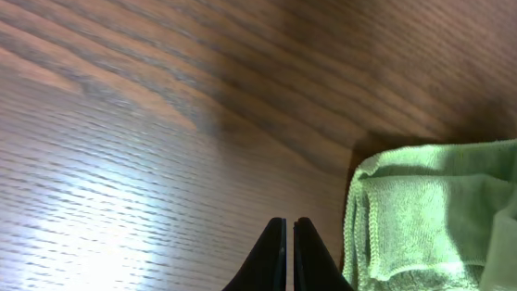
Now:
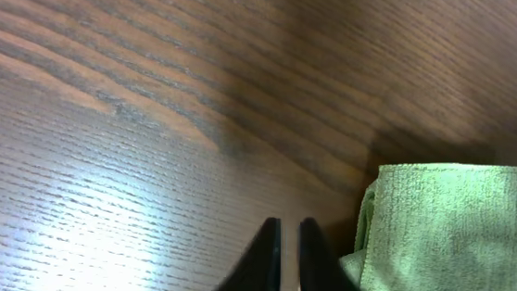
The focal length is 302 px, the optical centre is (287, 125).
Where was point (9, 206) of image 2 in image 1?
out of view
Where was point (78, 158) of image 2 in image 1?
[43, 140]
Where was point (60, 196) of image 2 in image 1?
[26, 182]
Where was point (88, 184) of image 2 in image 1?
[56, 168]
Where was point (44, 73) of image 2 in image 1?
out of view
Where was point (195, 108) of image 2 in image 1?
[170, 85]
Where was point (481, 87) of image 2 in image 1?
[477, 60]
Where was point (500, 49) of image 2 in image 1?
[498, 19]
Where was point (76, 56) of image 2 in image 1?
[34, 29]
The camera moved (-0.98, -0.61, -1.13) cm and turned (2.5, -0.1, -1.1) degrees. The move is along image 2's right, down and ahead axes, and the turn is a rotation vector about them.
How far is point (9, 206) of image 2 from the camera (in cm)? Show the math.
Match in image 1: out of view, so can't triangulate
Depth ≈ 15.1 cm
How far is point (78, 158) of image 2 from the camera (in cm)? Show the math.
Match in image 1: (43, 140)
Lens distortion: small
With the camera's turn undone = (43, 140) rotated by (-2.5, 0.1, 1.1) degrees = (43, 149)
Parallax in x = 43 - 78 = -35 px
Pixels from centre = 43 - 287 = -244 px
Depth = (focal length × move right - pixels from centre × move ahead) / parallax = (302 × (-0.98) - (-244) × (-1.13)) / (-35) = (-295.96 - 275.72) / (-35) = -571.68 / (-35) = 16.3 cm
